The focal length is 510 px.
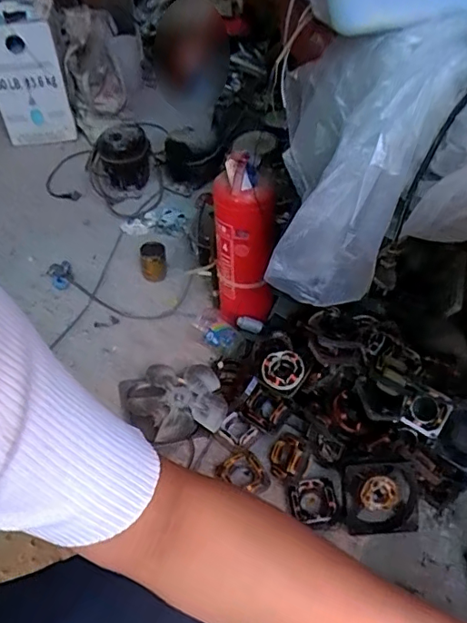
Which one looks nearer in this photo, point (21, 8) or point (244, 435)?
point (244, 435)

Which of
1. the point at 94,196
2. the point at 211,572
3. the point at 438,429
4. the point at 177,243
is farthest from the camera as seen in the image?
the point at 94,196

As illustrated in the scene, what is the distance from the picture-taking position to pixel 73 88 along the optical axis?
1.705 metres

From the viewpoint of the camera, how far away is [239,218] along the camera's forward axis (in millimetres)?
977

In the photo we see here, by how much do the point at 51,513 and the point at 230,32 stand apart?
2168 mm

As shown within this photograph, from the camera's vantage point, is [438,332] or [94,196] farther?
[94,196]

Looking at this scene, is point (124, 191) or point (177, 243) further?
point (124, 191)

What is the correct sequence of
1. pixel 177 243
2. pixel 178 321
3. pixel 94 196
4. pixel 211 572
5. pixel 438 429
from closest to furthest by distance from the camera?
1. pixel 211 572
2. pixel 438 429
3. pixel 178 321
4. pixel 177 243
5. pixel 94 196

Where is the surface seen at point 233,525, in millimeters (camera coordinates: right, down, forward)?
(0, 138, 329)

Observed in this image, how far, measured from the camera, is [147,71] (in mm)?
2215

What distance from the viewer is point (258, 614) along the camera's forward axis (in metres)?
0.313

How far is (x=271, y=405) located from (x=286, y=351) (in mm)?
120

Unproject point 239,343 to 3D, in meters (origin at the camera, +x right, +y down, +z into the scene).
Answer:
(0.013, 0.070, 1.111)

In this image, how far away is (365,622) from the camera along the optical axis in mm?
300

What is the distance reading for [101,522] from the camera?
290 mm

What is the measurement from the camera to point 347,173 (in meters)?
0.586

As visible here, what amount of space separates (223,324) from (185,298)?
17.3 centimetres

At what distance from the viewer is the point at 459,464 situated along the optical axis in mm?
894

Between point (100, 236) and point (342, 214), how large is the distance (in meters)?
1.006

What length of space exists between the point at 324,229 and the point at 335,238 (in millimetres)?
19

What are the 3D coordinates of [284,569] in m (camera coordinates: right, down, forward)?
(0.032, 0.161, 0.317)

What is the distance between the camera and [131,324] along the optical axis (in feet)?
4.017

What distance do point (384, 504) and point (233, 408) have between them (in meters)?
0.313
